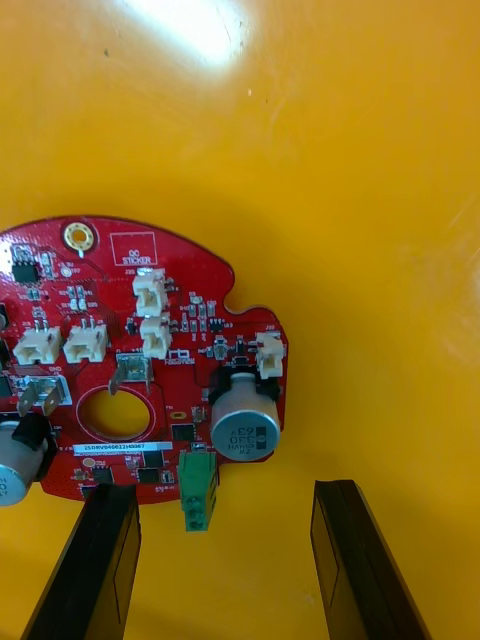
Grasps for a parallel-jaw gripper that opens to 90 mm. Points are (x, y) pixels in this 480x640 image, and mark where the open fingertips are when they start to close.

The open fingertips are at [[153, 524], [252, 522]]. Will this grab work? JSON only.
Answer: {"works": false, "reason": "misses"}

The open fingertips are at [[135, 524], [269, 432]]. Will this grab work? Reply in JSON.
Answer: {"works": false, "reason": "blocked"}

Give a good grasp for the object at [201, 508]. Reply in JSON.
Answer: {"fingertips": [[143, 483], [250, 474]]}

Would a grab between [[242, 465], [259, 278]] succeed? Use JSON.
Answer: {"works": true}

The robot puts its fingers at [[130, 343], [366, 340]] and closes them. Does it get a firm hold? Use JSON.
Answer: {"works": false, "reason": "slips"}

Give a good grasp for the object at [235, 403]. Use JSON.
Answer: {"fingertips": [[153, 391], [329, 394]]}

